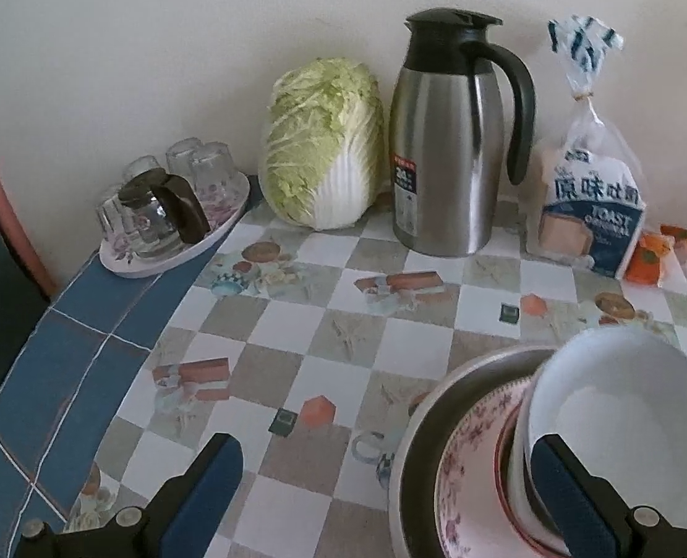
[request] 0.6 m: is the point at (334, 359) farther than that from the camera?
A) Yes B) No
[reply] B)
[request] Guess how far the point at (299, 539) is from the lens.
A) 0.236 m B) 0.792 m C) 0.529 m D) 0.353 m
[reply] A)
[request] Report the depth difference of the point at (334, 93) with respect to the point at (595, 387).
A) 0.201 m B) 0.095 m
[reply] A)
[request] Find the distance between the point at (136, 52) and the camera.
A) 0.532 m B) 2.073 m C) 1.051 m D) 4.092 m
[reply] A)
